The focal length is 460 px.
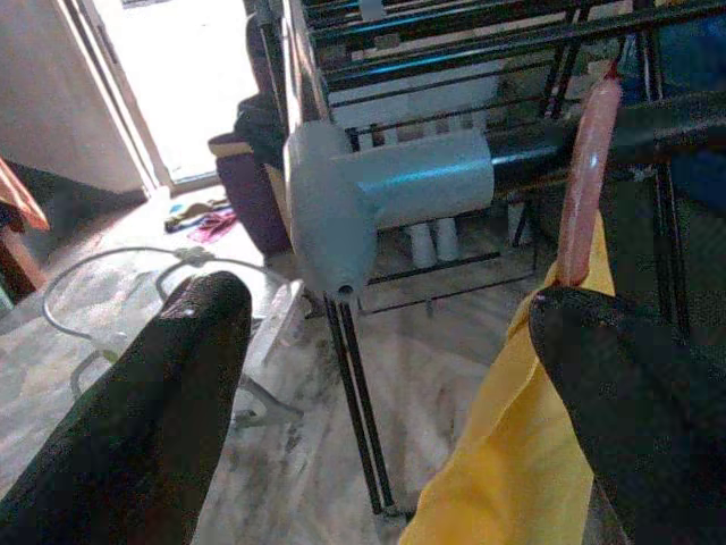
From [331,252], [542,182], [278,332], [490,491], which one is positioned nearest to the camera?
[331,252]

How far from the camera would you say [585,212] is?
133mm

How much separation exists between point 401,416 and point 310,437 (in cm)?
20.4

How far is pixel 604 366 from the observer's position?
7.5cm

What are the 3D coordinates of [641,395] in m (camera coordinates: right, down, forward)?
(0.040, 0.018, 0.066)

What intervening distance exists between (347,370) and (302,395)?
396 mm

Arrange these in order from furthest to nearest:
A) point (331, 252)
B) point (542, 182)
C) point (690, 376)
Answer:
point (542, 182) → point (331, 252) → point (690, 376)

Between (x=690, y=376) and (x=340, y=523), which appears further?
(x=340, y=523)

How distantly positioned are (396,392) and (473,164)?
991mm

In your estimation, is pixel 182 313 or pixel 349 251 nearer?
pixel 182 313

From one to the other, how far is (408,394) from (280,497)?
34.7cm

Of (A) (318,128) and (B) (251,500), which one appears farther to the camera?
(B) (251,500)

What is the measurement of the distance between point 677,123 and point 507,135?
5.2 cm

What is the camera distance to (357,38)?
0.994 ft

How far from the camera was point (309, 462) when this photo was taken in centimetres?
96.2

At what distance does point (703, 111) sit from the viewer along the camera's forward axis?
13.7 centimetres

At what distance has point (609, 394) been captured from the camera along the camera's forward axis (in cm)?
7.4

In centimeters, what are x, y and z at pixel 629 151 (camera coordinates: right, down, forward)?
(8.0, -3.7, 13.9)

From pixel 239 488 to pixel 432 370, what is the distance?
19.41 inches

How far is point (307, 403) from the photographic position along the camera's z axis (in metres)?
1.085

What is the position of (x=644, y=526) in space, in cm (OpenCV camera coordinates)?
(4.1, 3.7, 6.6)

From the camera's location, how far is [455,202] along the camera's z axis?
0.131m

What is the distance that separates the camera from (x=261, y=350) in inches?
40.09
